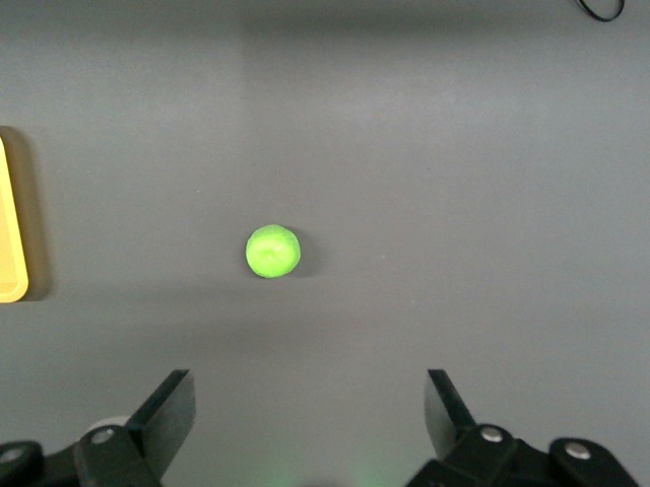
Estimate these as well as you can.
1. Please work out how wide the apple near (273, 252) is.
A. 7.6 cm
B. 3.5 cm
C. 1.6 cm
A
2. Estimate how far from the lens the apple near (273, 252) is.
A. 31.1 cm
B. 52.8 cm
B
